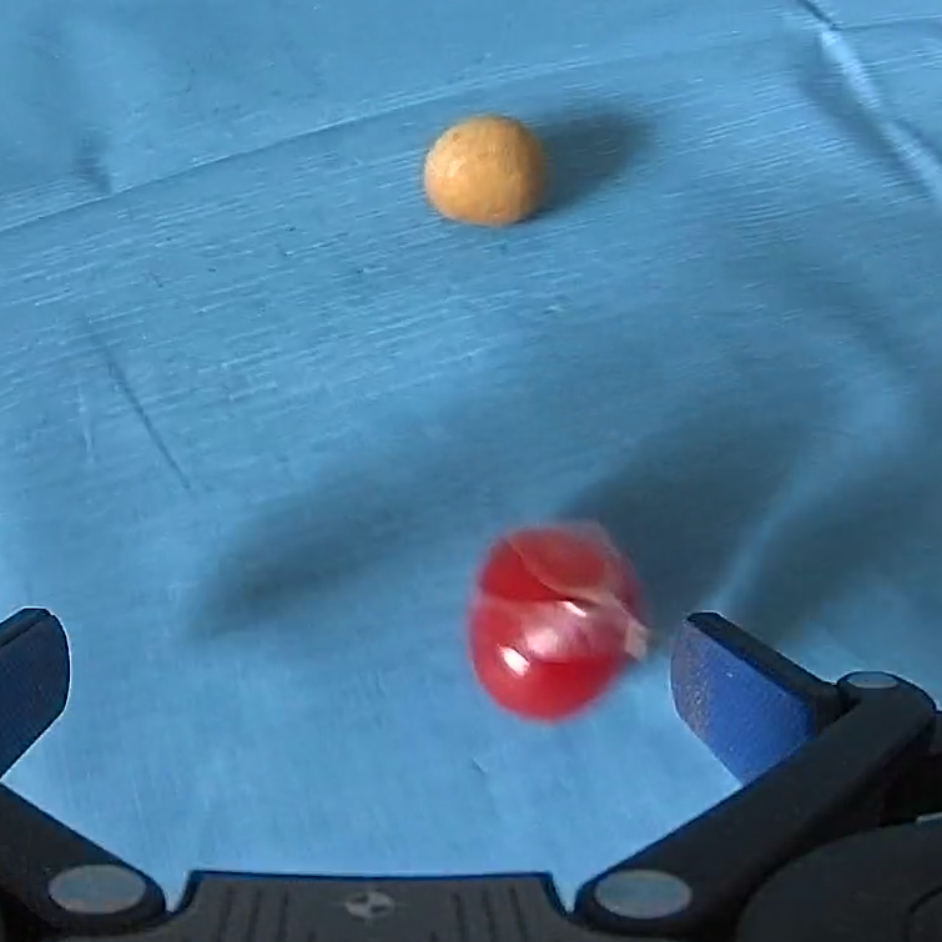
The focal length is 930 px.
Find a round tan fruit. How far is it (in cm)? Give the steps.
Pixel: (485, 169)
Edges: (423, 171), (544, 171)
Span in the image = 544 − 423 = 121 px
True span ≈ 2.8 cm
Depth = focal length × true span / span in the image = 930 × 2.8 / 121 = 21.5 cm
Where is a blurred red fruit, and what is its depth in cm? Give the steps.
Pixel: (557, 620)
Edges: (530, 528), (575, 715)
Span in the image = √((575 − 530)² + (715 − 528)²) = 192 px
True span ≈ 3.2 cm
Depth = focal length × true span / span in the image = 930 × 3.2 / 192 = 15.5 cm
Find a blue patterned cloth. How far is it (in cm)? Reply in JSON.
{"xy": [280, 374], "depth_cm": 19.6}
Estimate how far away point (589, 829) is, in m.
0.14
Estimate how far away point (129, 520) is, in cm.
17.9
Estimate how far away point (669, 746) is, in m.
0.15
